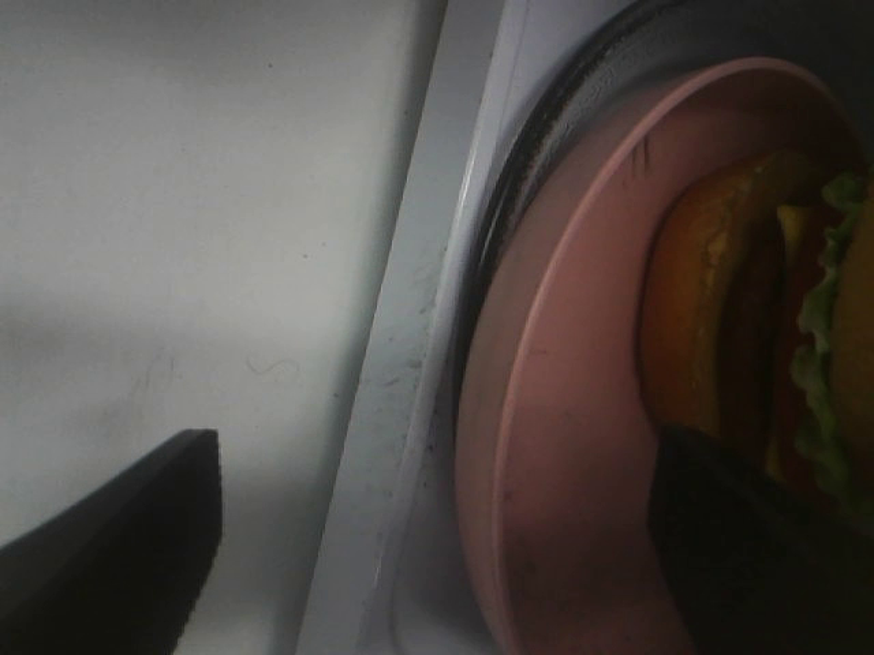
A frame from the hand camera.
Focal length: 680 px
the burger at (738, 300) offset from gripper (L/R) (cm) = right: 9.2
